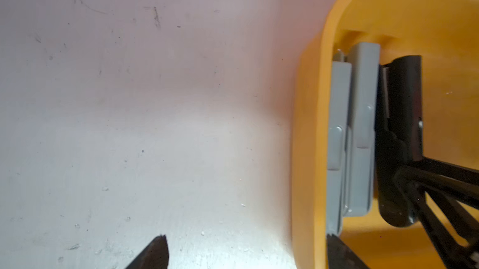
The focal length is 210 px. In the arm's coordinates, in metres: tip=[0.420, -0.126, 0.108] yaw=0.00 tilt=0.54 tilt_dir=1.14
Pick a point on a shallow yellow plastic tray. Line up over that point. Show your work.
Shallow yellow plastic tray: at (473, 32)
Spot straight below the gripper: (218, 193)
Offset right in the image ≈ 0.229 m
Offset up in the image ≈ 0.137 m
Image right, in the arm's axes = (cos(yaw), sin(yaw)) = (cos(0.00), sin(0.00)) = (1.000, 0.000)
Image up, in the arm's axes = (-sin(yaw), cos(yaw)) = (0.000, 1.000)
Move = offset right · image right + offset up · image up = 0.229 · (1.000, 0.000) + 0.137 · (0.000, 1.000) = (0.229, 0.137) m
New position = tip + move = (0.420, -0.126) + (0.229, 0.137) = (0.649, 0.011) m
Distance to move = √(0.229² + 0.137²) = 0.267 m
Lined up to begin with (within 0.02 m)? 0.267 ≥ 0.02, so no
